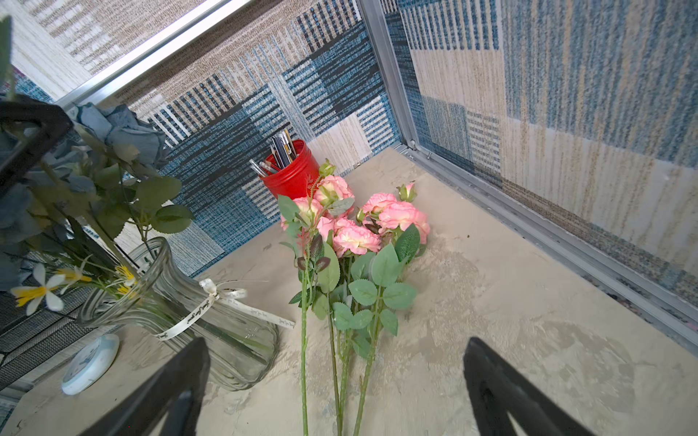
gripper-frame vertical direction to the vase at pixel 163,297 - down
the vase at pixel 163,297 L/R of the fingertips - left
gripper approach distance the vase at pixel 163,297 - 13.5 centimetres
